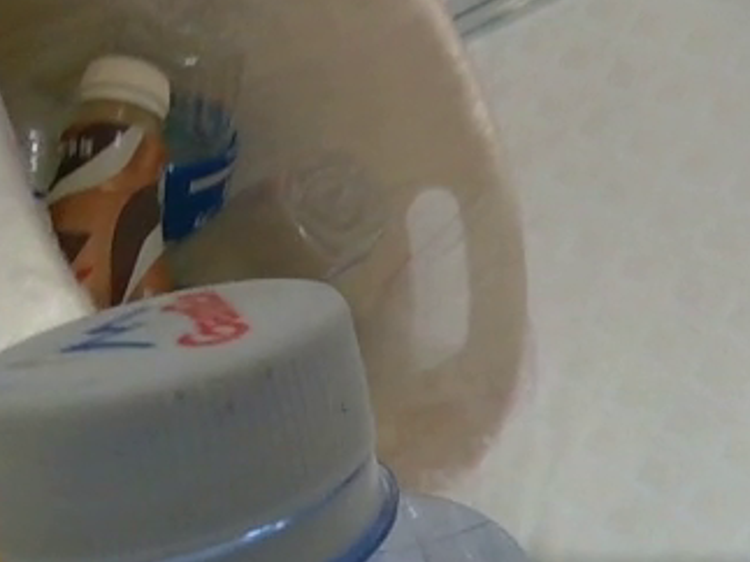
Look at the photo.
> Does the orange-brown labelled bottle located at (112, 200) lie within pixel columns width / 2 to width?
no
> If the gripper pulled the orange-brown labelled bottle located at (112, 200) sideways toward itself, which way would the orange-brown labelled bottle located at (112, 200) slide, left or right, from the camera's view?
right
